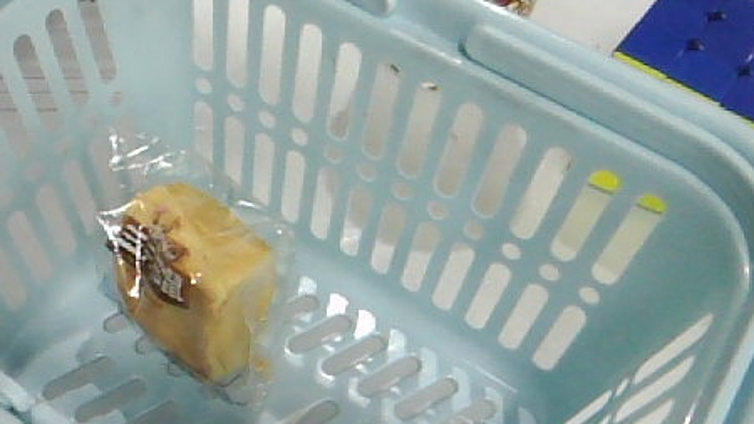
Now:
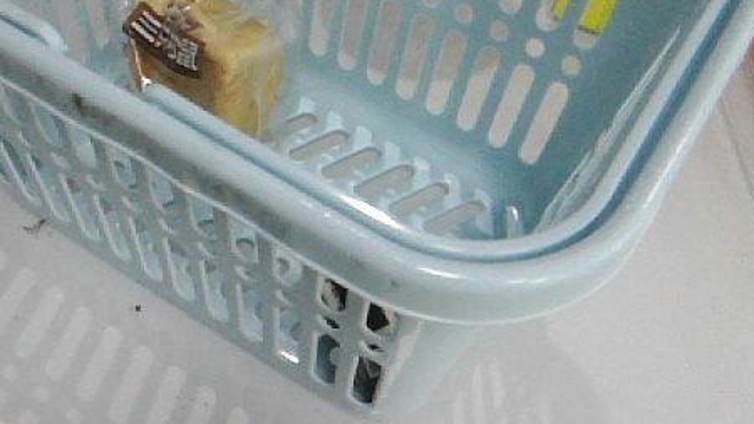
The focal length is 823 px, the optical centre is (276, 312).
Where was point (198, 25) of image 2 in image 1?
[183, 253]
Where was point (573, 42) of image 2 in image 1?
[591, 275]
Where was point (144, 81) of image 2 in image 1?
[129, 292]
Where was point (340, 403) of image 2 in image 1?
out of view
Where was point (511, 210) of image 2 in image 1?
[525, 413]
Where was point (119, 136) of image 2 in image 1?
out of view
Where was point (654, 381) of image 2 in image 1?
out of view
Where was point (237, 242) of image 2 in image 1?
out of view
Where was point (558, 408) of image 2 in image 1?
out of view
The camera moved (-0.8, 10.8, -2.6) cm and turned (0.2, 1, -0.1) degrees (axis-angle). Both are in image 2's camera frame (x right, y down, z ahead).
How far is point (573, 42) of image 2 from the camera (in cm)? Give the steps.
Match in image 1: (591, 275)
Lens distortion: small
Corrected for the turn = (591, 275) rotated by (-0.2, -1, 0.1) degrees = (575, 279)
Disparity in y = 279 - 42 = 237 px
Pixels from centre = 279 - 312 = -33 px
Depth = (focal length × move down - pixels from centre × move ahead) / disparity = (823 × 10.8 - (-33) × (-2.6)) / 237 = (8888.4 - 85.8) / 237 = 8802.6 / 237 = 37.1 cm
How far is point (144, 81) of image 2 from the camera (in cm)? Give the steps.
Match in image 1: (129, 292)
Lens distortion: small
Corrected for the turn = (129, 292) rotated by (-0.2, -1, 0.1) degrees = (114, 295)
Disparity in y = 295 - 81 = 214 px
Pixels from centre = 295 - 312 = -17 px
Depth = (focal length × move down - pixels from centre × move ahead) / disparity = (823 × 10.8 - (-17) × (-2.6)) / 214 = (8888.4 - 44.2) / 214 = 8844.2 / 214 = 41.3 cm
